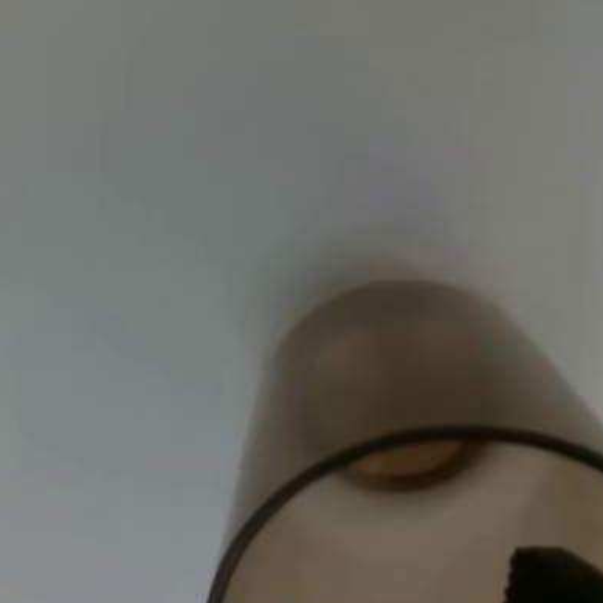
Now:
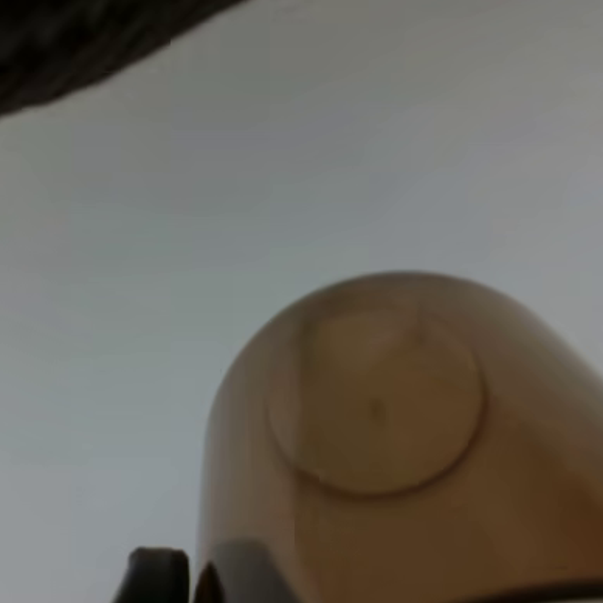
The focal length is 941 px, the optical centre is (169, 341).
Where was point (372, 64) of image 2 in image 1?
out of view
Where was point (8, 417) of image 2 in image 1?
out of view
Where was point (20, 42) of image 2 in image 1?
out of view
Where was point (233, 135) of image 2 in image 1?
out of view
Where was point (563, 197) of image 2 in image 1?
out of view
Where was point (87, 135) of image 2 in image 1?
out of view
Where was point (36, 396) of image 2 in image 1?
out of view
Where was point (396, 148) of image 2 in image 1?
out of view
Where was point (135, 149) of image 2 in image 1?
out of view
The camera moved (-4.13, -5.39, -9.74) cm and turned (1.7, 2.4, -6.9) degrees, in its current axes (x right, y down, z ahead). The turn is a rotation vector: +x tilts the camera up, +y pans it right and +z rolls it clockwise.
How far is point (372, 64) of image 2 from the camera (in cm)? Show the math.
Match in image 1: out of view, so can't triangulate
Estimated depth ≈ 27.7 cm
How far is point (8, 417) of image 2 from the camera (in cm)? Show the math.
Match in image 1: out of view, so can't triangulate
Estimated depth ≈ 32.7 cm
